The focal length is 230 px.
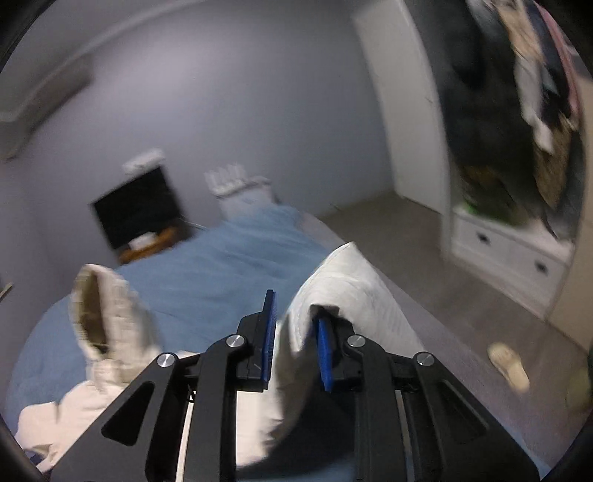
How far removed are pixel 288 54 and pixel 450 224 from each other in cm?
179.4

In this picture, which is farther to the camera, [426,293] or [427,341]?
[426,293]

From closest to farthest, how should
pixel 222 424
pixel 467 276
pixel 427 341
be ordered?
pixel 222 424
pixel 427 341
pixel 467 276

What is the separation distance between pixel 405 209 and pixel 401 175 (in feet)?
1.231

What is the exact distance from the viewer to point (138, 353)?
339 mm

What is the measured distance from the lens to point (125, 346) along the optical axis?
0.326 metres

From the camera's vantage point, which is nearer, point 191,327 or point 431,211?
point 191,327

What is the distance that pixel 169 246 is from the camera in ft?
4.697

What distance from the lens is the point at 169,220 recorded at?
1.551 m

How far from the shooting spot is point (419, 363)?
0.063m

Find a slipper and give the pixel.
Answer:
(508, 365)

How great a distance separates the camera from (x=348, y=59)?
1598 mm

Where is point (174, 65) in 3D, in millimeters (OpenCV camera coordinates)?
(-972, -1410, 1219)

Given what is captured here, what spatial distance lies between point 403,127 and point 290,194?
4.024 ft

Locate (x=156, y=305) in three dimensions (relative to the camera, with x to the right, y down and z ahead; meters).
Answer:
(-0.416, 0.189, 0.574)

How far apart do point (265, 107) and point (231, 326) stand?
168.6cm

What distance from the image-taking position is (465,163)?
865 mm

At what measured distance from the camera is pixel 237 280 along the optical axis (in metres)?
0.570
